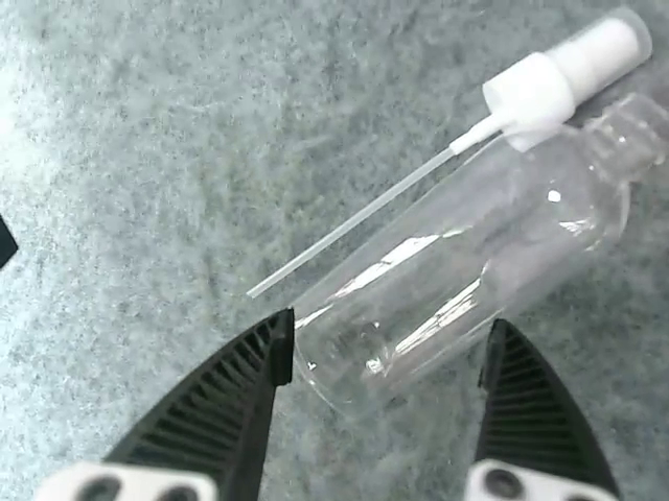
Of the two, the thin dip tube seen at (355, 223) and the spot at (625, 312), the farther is the thin dip tube seen at (355, 223).
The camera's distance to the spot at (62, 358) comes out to twenty-three centimetres.
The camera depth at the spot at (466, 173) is sixteen centimetres.
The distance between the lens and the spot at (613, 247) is fourteen centimetres.
